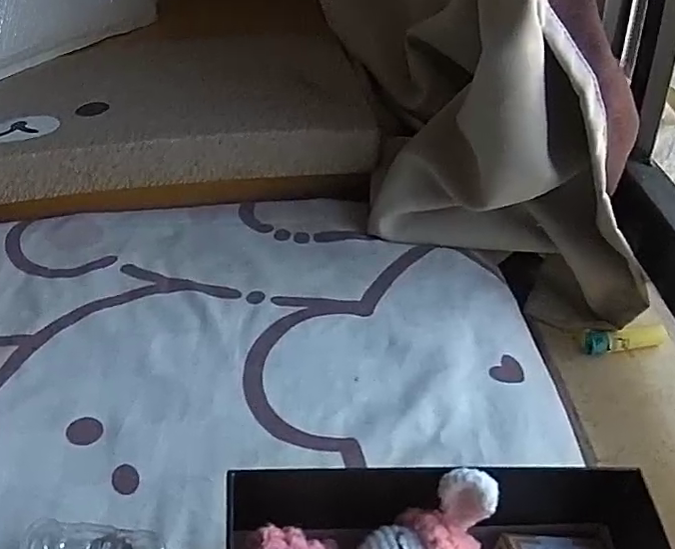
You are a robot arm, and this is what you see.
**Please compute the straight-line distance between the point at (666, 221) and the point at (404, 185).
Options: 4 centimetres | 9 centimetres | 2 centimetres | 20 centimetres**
20 centimetres

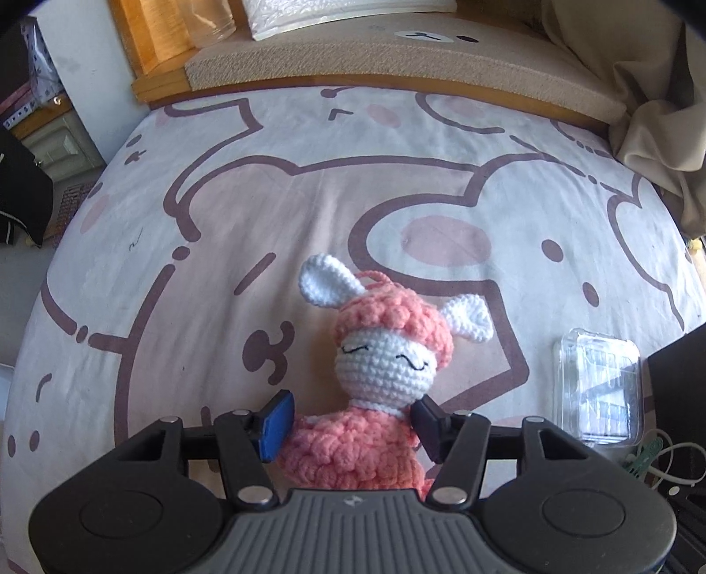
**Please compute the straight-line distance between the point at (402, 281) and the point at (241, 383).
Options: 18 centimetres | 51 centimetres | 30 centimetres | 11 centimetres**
11 centimetres

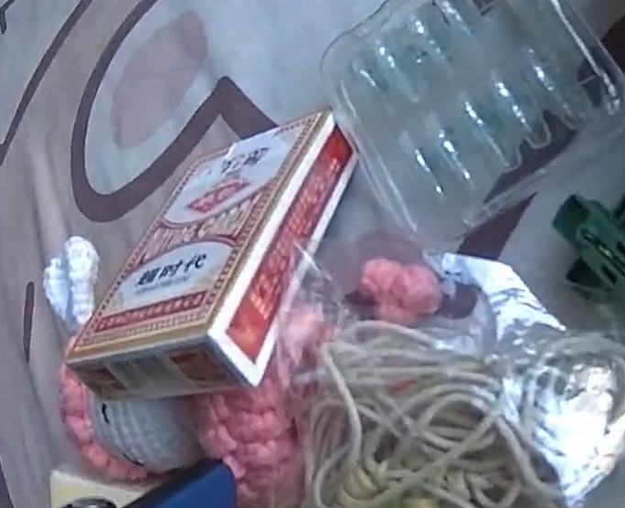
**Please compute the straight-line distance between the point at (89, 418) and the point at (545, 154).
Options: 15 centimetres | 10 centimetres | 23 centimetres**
15 centimetres

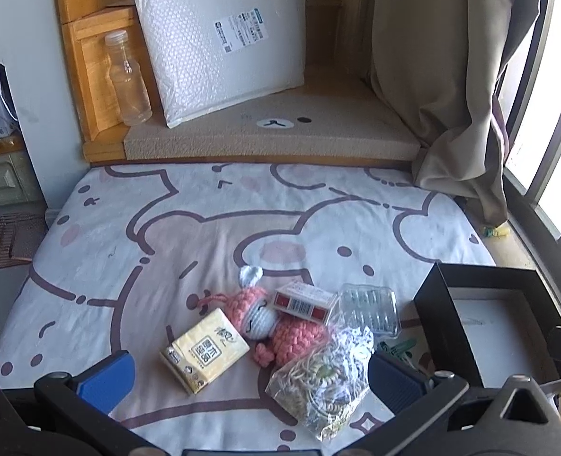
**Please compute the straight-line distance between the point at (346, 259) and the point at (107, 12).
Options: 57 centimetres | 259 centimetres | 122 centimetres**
57 centimetres

